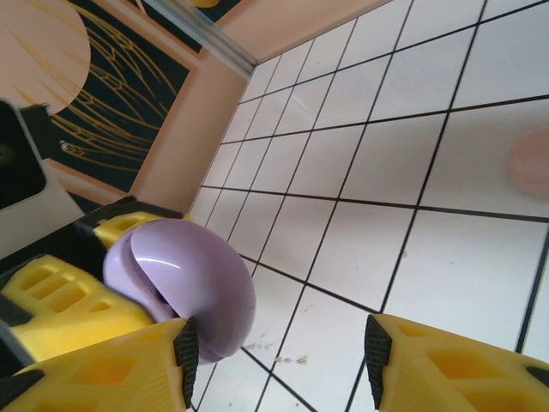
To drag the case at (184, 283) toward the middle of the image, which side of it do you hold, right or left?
right

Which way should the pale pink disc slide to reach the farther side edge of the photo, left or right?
left

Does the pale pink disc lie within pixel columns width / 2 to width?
yes

